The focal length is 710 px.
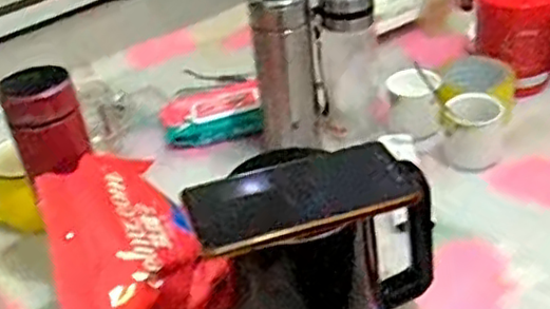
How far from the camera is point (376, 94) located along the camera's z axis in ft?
2.865

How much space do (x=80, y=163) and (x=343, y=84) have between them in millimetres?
347

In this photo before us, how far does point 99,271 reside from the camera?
1.856 feet

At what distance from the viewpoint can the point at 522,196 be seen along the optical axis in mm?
782

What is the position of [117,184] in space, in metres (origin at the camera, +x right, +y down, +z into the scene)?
(-0.140, 0.026, 0.636)

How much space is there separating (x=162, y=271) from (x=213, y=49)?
737 mm

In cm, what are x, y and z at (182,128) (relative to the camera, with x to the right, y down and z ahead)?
(-12.1, -3.4, 92.7)

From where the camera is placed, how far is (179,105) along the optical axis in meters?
0.937

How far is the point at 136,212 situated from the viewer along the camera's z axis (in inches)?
24.44

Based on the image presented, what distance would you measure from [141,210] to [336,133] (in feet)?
1.047

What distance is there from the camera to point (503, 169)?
77.3 cm

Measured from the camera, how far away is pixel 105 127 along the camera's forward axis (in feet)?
2.929

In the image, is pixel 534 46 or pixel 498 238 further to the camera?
pixel 534 46

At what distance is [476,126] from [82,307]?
47.1cm

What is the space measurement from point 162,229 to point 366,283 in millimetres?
184

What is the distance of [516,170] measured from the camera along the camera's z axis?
30.79 inches

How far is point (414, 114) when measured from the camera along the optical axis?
0.834 m

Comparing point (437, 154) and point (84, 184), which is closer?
point (84, 184)

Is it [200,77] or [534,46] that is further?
[200,77]

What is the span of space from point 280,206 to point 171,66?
0.573 metres

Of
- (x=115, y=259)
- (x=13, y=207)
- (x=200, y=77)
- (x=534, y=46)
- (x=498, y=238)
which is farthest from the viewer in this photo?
(x=200, y=77)

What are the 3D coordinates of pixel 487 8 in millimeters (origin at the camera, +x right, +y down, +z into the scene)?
(276, -190, 911)

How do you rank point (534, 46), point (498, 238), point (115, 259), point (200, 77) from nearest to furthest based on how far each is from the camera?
point (115, 259)
point (498, 238)
point (534, 46)
point (200, 77)
